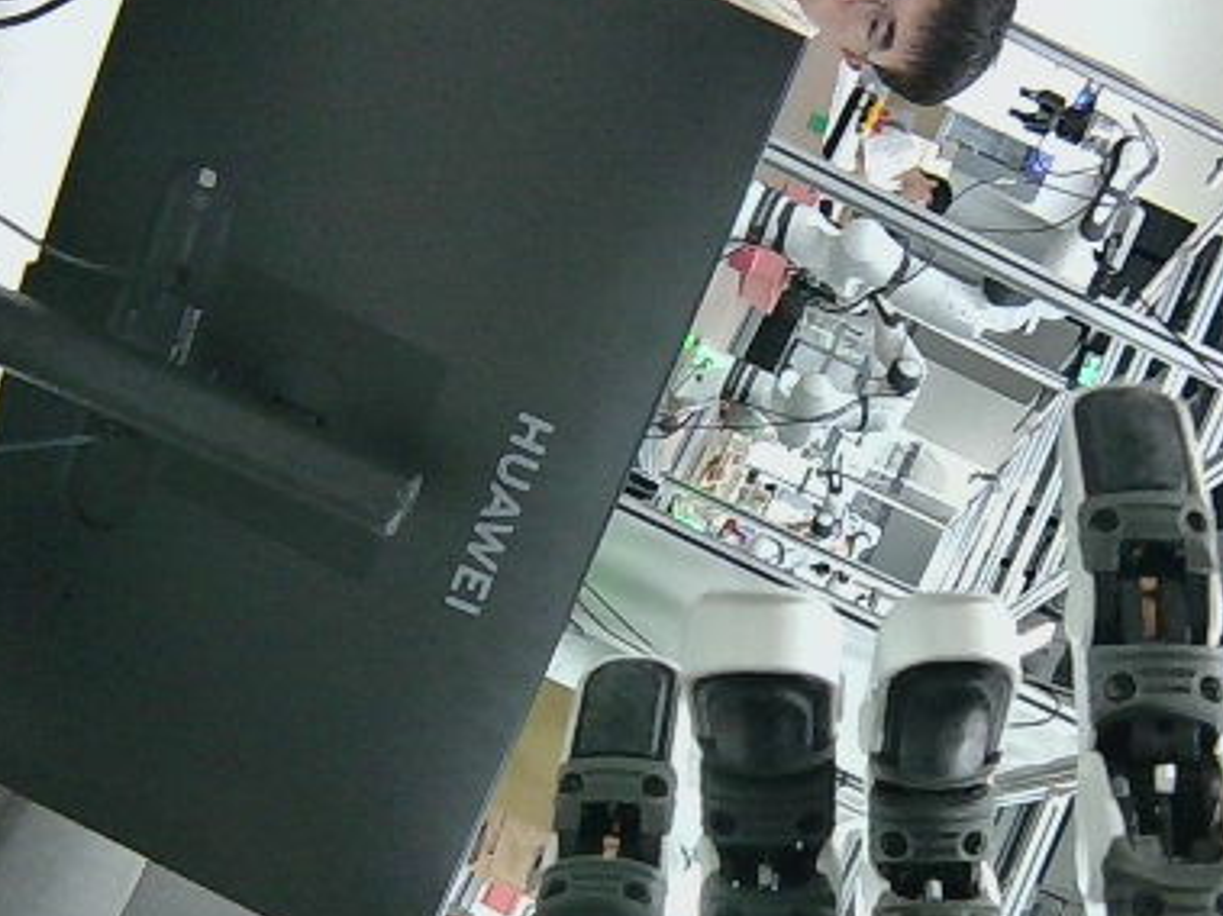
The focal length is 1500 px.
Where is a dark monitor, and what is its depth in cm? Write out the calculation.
Position in the image: (414, 153)
Edges: (37, 267), (613, 506)
Size in pixels = √((613 − 37)² + (506 − 267)²) = 624 px
Physical size ≈ 31.4 cm
Depth = focal length × physical size ÷ size in pixels = 1500 × 31.4 ÷ 624 = 75.5 cm
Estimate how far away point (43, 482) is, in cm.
77.3
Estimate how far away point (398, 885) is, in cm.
80.6
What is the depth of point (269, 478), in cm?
67.4
